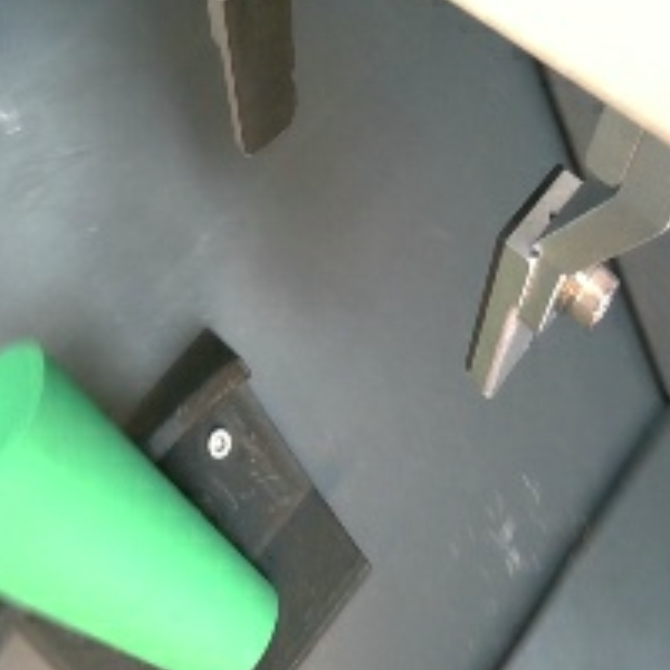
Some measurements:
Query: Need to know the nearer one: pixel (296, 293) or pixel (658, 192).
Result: Out of pixel (296, 293) and pixel (658, 192), closest to the camera is pixel (658, 192).
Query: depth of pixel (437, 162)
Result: In this image, the depth of pixel (437, 162) is roughly 27.4 cm.
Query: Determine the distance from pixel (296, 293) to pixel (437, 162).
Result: The straight-line distance between pixel (296, 293) and pixel (437, 162) is 9.3 cm.
